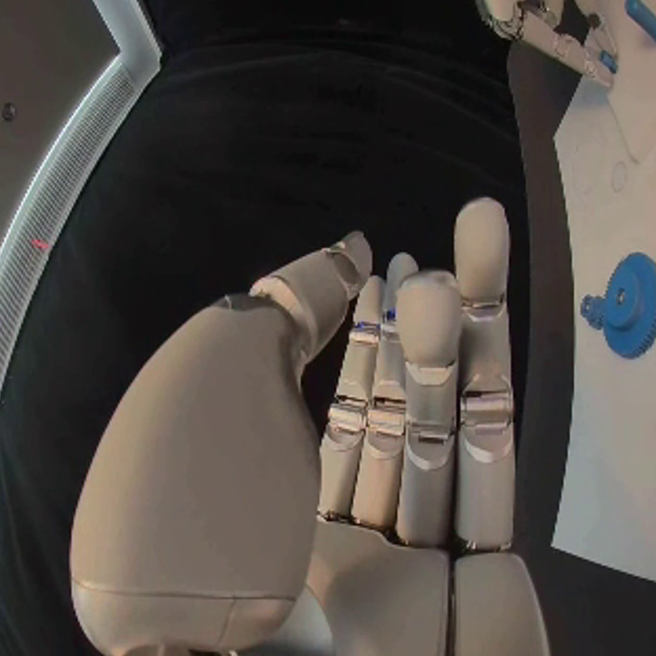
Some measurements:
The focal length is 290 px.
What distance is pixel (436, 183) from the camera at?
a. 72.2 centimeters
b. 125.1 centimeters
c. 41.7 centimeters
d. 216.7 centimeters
a
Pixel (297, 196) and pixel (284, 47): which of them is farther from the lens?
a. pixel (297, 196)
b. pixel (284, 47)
b
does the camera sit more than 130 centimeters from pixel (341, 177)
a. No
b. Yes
a
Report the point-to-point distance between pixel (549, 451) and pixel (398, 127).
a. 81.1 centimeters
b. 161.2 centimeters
a
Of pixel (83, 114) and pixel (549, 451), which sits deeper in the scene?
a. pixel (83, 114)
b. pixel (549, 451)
a
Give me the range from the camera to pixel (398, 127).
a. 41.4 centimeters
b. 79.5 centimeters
b
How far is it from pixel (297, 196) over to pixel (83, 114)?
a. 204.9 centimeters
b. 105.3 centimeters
b
